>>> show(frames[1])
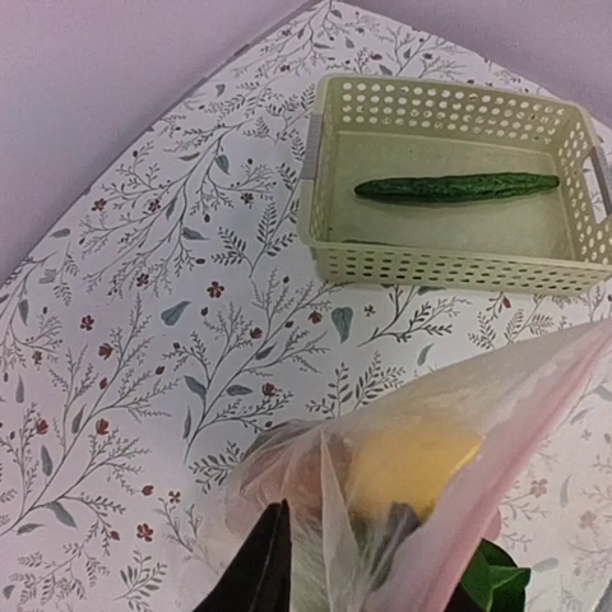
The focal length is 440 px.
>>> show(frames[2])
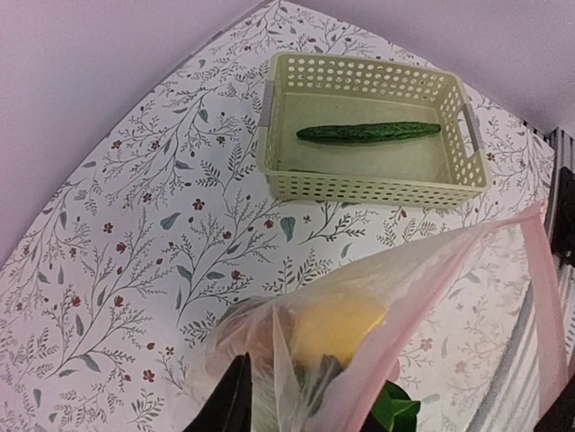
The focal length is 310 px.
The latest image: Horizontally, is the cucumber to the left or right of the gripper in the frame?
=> right
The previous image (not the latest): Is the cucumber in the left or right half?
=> right
